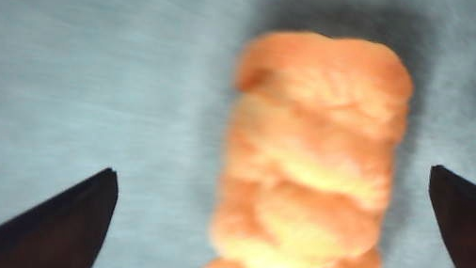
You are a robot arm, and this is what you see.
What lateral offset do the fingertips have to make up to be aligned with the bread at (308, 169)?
Right by 0.9 cm.
